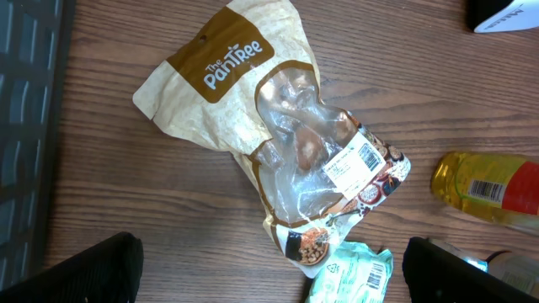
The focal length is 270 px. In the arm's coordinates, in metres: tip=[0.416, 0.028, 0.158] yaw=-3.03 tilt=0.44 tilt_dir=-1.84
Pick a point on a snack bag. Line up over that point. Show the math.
Snack bag: pixel (229, 96)
Spot straight below the gripper: (239, 178)
Offset right in the picture ≈ -0.010 m
Offset up in the picture ≈ 0.069 m
Picture right, in the arm's axes = (cos(yaw), sin(yaw)) = (cos(-3.03), sin(-3.03)) = (-0.994, -0.111)
Picture up, in the arm's axes = (-sin(yaw), cos(yaw)) = (0.111, -0.994)
Move = offset right × picture right + offset up × picture up = -0.010 × (-0.994, -0.111) + 0.069 × (0.111, -0.994) = (0.018, -0.067) m
Goal = tip + move = (0.416, 0.028) + (0.018, -0.067) = (0.434, -0.039) m
Length of the move = √(0.018² + (-0.067)²) = 0.069 m
Lined up to begin with (within 0.02 m)? 0.069 ≥ 0.02, so no
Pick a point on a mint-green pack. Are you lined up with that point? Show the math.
Mint-green pack: pixel (352, 279)
Spot straight below the gripper: (239, 178)
Offset right in the picture ≈ 0.107 m
Offset up in the picture ≈ -0.095 m
Picture right, in the arm's axes = (cos(yaw), sin(yaw)) = (cos(-3.03), sin(-3.03)) = (-0.994, -0.111)
Picture up, in the arm's axes = (-sin(yaw), cos(yaw)) = (0.111, -0.994)
Move = offset right × picture right + offset up × picture up = 0.107 × (-0.994, -0.111) + (-0.095) × (0.111, -0.994) = (-0.117, 0.083) m
Goal = tip + move = (0.416, 0.028) + (-0.117, 0.083) = (0.299, 0.111) m
Length of the move = √((-0.117)² + 0.083²) = 0.143 m
Lined up (within 0.02 m)? 0.143 ≥ 0.02, so no
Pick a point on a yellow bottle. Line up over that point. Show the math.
Yellow bottle: pixel (485, 183)
Spot straight below the gripper: (239, 178)
Offset right in the picture ≈ 0.208 m
Offset up in the picture ≈ 0.001 m
Picture right, in the arm's axes = (cos(yaw), sin(yaw)) = (cos(-3.03), sin(-3.03)) = (-0.994, -0.111)
Picture up, in the arm's axes = (-sin(yaw), cos(yaw)) = (0.111, -0.994)
Move = offset right × picture right + offset up × picture up = 0.208 × (-0.994, -0.111) + 0.001 × (0.111, -0.994) = (-0.207, -0.024) m
Goal = tip + move = (0.416, 0.028) + (-0.207, -0.024) = (0.209, 0.004) m
Length of the move = √((-0.207)² + (-0.024)²) = 0.208 m
Lined up to begin with (within 0.02 m)? 0.208 ≥ 0.02, so no
